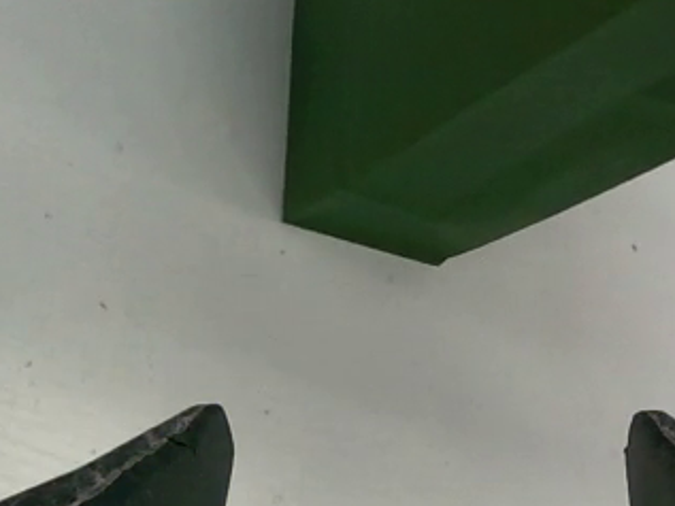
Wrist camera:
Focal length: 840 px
[request] How far off is the point at (15, 504) from whoever took this picture?
[reply] 4.0 inches.
[request] What is the direct line distance between the point at (605, 347) and the bag near (514, 28)?
[reply] 12.8 inches.
[request] Checking: how far is the bag near (514, 28) from my camera right now?
[reply] 13.4 inches.
[request] Estimate the camera's range to the point at (605, 347).
[reply] 23.4 inches.
[request] Depth of the point at (203, 334) from the viewer?
[reply] 16.8 inches.
[request] How far away does the point at (590, 143) sit from the point where this was shot?
[reply] 15.0 inches.
[request] Could you estimate how far the point at (43, 494) is from the camera?
[reply] 4.1 inches.
[request] Tell me the distance between the point at (130, 175) and the point at (43, 494).
[reply] 13.4 inches.
